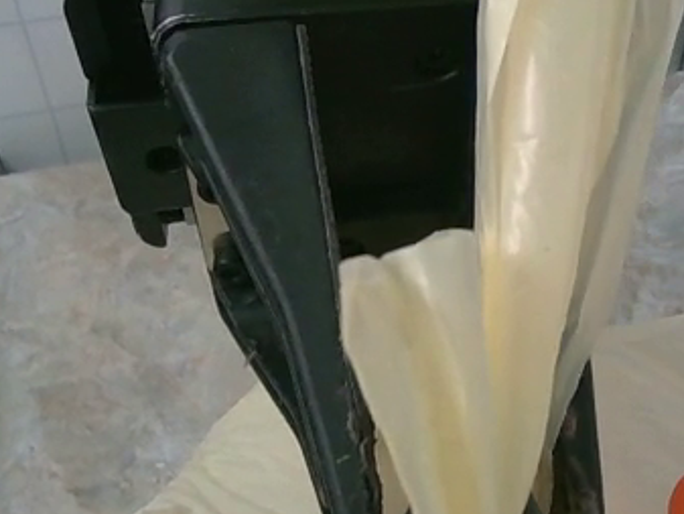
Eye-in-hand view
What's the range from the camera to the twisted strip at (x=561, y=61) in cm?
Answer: That's 8.7 cm.
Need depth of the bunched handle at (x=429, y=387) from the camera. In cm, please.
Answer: I'd estimate 8.1 cm.
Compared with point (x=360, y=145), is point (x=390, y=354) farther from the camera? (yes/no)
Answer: no
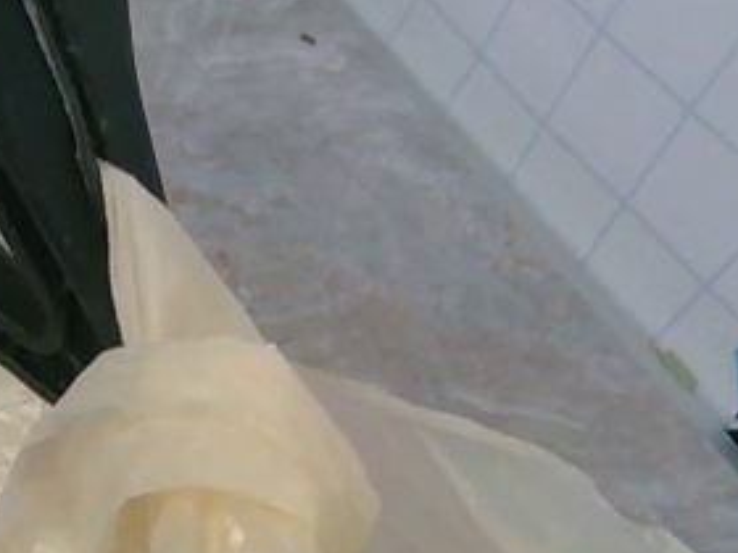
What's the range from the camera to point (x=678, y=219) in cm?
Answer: That's 63.3 cm.
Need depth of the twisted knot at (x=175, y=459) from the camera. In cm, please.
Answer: I'd estimate 8.9 cm.
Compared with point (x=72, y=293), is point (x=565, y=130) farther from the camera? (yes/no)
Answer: yes
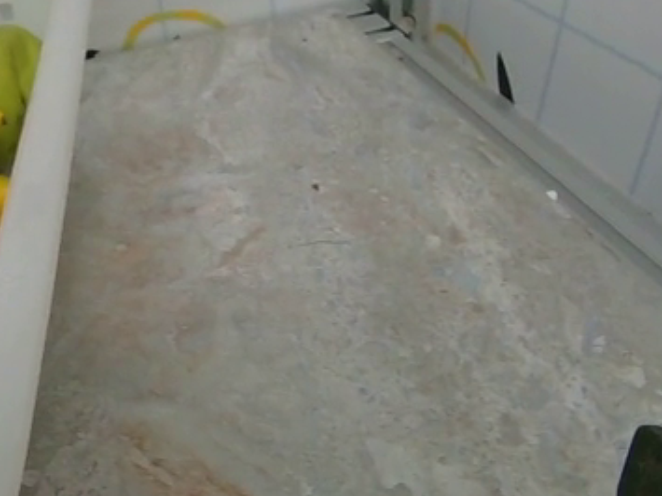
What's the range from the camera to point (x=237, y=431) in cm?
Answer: That's 23.4 cm.
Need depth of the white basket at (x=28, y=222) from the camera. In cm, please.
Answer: I'd estimate 14.7 cm.
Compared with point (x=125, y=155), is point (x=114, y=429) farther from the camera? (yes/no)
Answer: no
